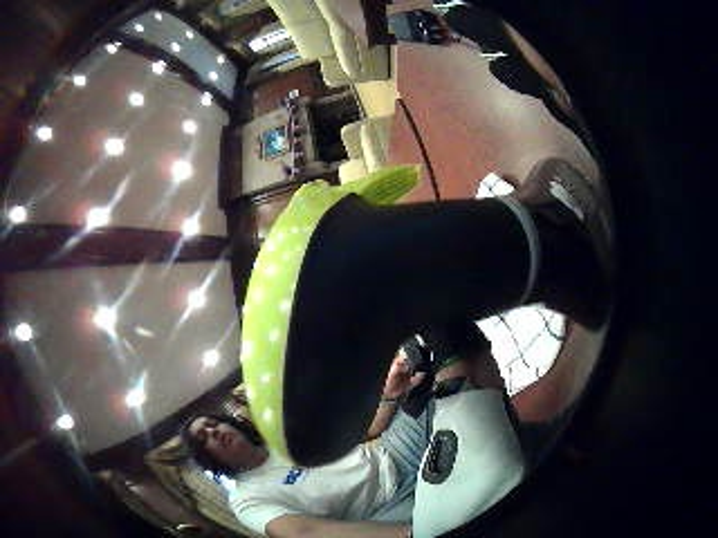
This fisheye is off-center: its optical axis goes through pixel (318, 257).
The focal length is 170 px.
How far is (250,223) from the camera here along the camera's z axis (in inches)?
178.15

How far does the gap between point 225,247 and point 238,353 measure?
303.4cm

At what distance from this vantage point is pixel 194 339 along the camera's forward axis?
3.174 meters

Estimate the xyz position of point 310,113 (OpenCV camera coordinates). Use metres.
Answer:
(-0.201, -3.826, 3.729)

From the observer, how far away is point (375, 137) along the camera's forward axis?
1.449 metres

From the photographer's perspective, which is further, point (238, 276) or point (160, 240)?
point (238, 276)

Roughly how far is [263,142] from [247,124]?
126.1cm

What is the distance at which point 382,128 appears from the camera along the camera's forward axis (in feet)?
4.673

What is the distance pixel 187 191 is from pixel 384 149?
4.403 meters

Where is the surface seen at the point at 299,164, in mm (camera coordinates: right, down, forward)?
(-440, -2183, 3760)

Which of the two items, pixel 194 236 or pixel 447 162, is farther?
pixel 194 236

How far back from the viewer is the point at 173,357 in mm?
2603

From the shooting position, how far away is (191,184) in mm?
3572

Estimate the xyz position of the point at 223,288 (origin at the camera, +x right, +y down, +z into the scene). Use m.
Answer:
(-2.553, 0.826, 4.265)

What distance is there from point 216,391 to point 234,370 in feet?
2.600

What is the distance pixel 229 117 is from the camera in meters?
4.557

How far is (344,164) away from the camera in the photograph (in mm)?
2126

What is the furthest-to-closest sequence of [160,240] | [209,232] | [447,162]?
1. [209,232]
2. [160,240]
3. [447,162]

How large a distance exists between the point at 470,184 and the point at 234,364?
552.7 centimetres

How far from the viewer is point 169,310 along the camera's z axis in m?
2.804

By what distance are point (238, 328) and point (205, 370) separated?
153.3 cm

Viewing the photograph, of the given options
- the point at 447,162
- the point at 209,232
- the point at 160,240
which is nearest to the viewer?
the point at 447,162
